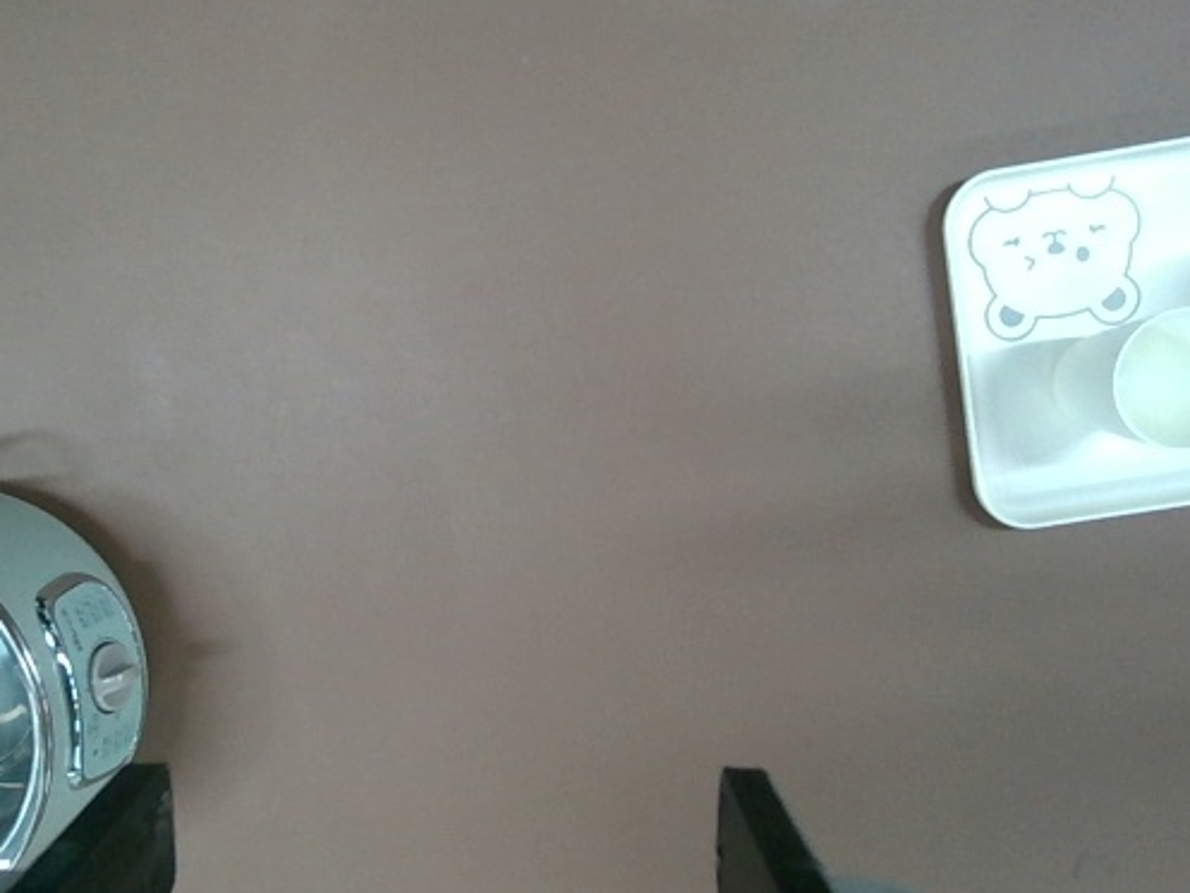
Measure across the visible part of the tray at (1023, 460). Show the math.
Physical size ≈ 22.2 cm
Edge pixels: (1097, 153), (1141, 512)
Apparent size = √((1141 − 1097)² + (512 − 153)²) = 362 px
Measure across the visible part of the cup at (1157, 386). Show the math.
Physical size ≈ 7.0 cm
Edge pixels: (1157, 314), (1157, 446)
Apparent size = 446 − 314 = 132 px
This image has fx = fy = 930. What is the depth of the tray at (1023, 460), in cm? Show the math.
Depth = focal length × physical size / apparent size = 930 × 22.2 / 362 = 57.0 cm
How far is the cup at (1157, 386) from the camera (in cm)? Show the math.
Depth = focal length × physical size / apparent size = 930 × 7.0 / 132 = 49.3 cm
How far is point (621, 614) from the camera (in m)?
0.604
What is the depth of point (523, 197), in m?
0.586
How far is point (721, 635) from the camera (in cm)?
60.1
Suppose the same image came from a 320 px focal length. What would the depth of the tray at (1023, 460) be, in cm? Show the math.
Depth = focal length × physical size / apparent size = 320 × 22.2 / 362 = 19.6 cm
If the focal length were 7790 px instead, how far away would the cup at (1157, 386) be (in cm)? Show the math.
Depth = focal length × physical size / apparent size = 7790 × 7.0 / 132 = 413.1 cm
